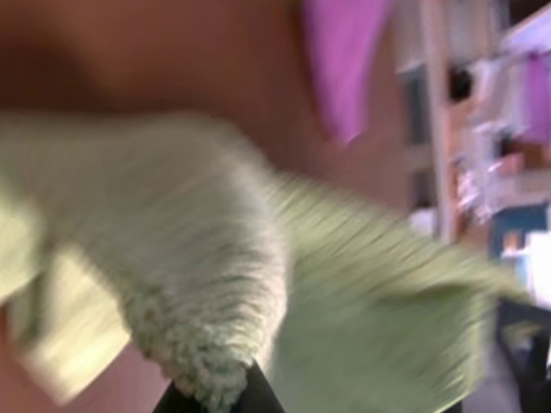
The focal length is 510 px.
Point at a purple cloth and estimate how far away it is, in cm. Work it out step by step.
Pixel: (540, 105)
Edge pixels: (540, 54), (540, 143)
Size in the image = 143 - 54 = 89 px
Real size ≈ 27.2 cm
Distance from the camera = focal length · real size / size in the image = 510 · 27.2 / 89 = 155.9 cm
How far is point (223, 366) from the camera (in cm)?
8.1
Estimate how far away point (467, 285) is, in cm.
23.1
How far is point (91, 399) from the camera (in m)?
0.281
